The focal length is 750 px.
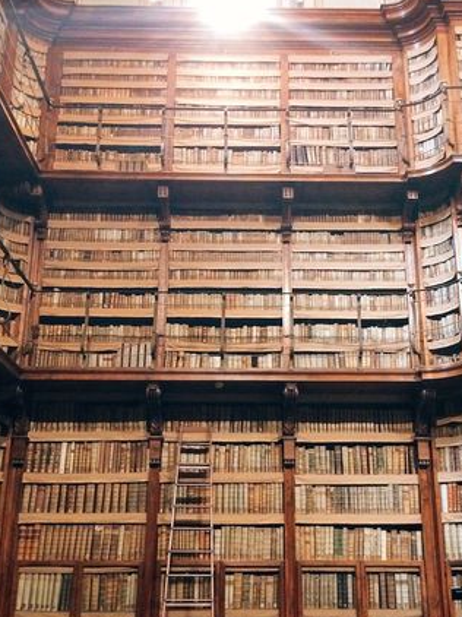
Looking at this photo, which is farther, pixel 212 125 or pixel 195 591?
pixel 212 125

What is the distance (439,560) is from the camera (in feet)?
17.4

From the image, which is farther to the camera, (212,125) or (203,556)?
(212,125)

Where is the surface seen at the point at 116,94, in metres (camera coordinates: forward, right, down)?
(6.68, -1.01, -1.88)

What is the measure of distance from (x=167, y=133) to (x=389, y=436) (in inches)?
124

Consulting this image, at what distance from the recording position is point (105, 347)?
5.90 metres

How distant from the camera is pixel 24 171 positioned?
604 cm

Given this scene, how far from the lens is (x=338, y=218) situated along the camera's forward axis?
6.31m

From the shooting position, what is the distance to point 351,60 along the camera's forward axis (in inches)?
267

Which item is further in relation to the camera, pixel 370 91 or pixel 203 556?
pixel 370 91

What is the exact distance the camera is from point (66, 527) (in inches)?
217

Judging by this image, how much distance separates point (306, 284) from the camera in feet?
19.9

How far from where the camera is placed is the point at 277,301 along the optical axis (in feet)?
19.8

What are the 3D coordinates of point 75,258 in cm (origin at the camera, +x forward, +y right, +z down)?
(620, -127, -41)

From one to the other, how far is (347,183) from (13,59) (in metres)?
3.00

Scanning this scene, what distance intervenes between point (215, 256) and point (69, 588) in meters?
2.77

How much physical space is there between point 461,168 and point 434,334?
1309 millimetres

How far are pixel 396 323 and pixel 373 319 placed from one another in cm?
20

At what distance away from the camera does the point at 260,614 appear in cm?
524

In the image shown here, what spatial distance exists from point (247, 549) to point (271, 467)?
0.63 metres

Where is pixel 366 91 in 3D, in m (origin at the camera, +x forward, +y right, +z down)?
(6.66, 1.20, -1.93)
